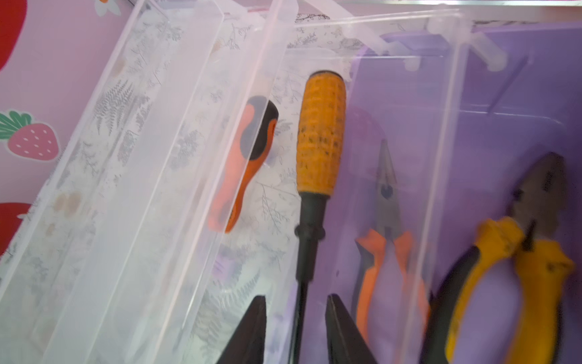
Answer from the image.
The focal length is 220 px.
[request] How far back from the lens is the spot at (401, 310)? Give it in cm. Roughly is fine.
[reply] 16 centimeters.
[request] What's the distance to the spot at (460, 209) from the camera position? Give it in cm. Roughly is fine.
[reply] 17 centimeters.
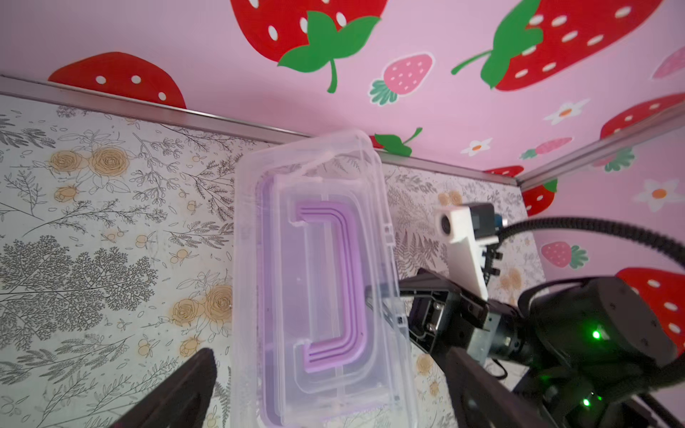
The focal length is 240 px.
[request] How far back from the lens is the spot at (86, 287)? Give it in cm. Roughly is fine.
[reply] 27 centimeters.
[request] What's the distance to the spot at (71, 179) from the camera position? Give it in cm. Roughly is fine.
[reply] 29 centimeters.
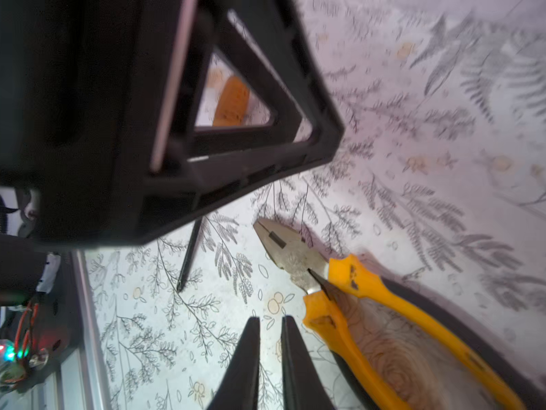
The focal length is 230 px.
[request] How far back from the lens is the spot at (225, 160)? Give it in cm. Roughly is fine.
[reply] 6 centimeters.
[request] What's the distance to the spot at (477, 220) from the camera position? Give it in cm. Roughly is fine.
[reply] 13 centimeters.
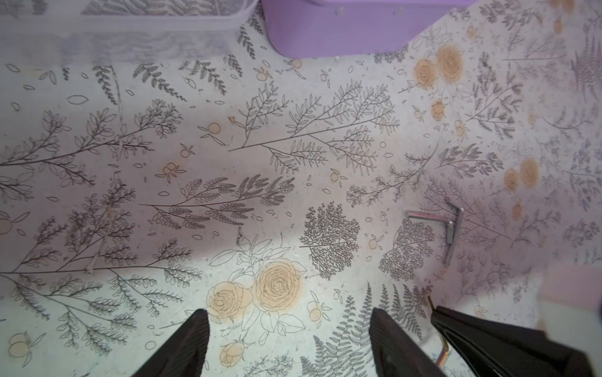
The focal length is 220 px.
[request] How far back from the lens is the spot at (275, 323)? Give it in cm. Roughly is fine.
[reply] 18 centimeters.
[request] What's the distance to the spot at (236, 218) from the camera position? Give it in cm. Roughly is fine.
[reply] 17 centimeters.
